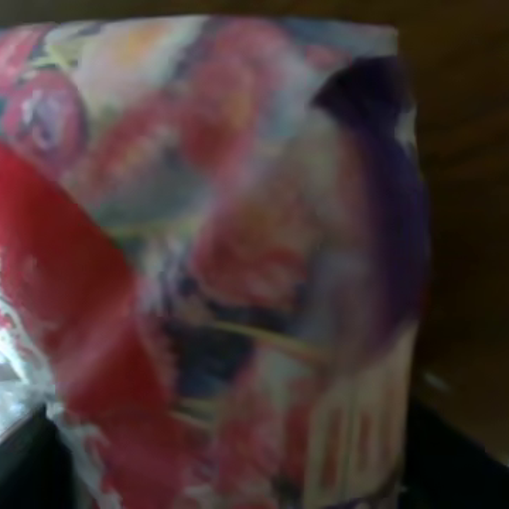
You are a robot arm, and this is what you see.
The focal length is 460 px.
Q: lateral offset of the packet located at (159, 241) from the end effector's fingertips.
Left by 6 mm.

